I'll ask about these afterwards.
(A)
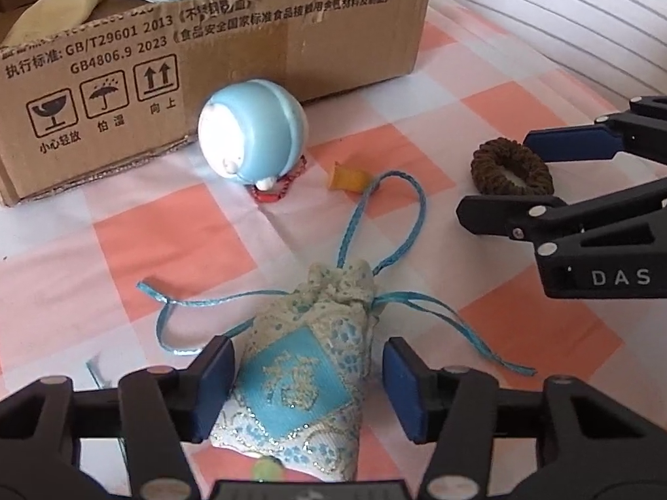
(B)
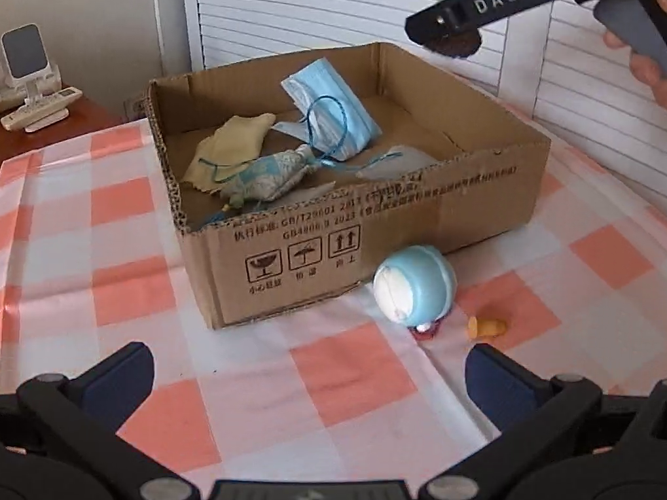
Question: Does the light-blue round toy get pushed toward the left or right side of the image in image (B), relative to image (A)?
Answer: right

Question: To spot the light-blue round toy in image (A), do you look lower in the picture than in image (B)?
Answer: no

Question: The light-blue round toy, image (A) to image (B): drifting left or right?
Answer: right

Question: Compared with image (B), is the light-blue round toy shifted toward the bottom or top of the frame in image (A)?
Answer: top

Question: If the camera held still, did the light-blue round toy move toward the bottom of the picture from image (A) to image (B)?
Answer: yes

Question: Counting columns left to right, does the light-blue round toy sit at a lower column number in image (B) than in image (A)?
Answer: no

